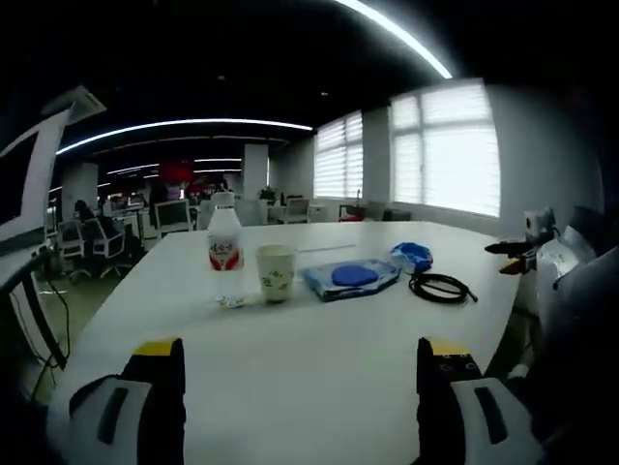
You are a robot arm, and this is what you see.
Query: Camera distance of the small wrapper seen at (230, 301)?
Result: 30.5 cm.
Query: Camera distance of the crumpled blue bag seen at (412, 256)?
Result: 48.3 cm.
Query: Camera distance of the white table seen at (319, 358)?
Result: 20.7 cm.
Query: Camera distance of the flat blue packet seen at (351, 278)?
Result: 40.0 cm.
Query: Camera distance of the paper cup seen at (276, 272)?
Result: 30.9 cm.
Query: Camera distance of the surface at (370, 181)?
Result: 329.7 cm.
